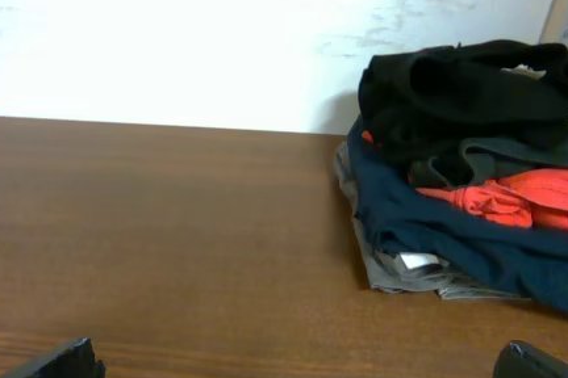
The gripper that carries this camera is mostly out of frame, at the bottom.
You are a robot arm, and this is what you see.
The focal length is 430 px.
The forward offset of the black fabric at <473, 159> from the gripper's fingertips along the approach axis is 26 cm.
The forward offset of the red garment at <543, 197> from the gripper's fingertips along the approach axis is 25 cm.
With respect to the gripper tips, the lateral displacement of the red garment at <543, 197> is 20 cm to the right.
With respect to the gripper tips, the lateral displacement of the black fabric at <473, 159> is 14 cm to the right.
